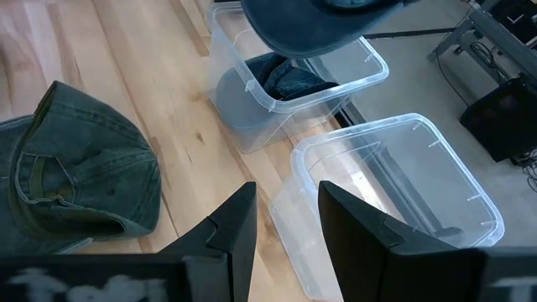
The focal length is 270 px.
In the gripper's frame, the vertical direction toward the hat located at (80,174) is down.
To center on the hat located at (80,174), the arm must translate left.
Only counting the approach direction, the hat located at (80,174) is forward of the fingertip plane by 20.0 cm.
